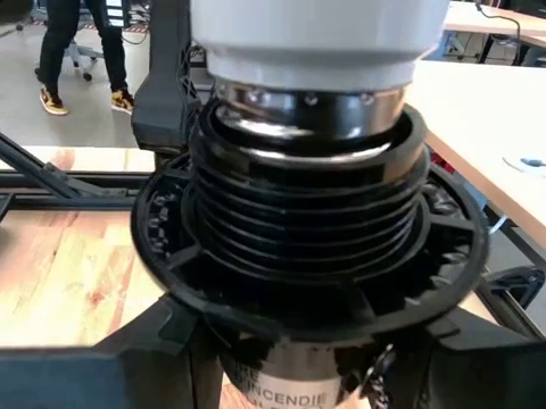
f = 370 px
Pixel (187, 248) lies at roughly 0.07 m from the camera.
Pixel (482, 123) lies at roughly 0.71 m from the camera.
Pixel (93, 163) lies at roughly 0.56 m from the camera.
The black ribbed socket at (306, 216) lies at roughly 0.06 m from the camera.
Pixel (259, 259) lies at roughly 0.07 m from the camera.
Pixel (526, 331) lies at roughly 0.38 m from the camera.
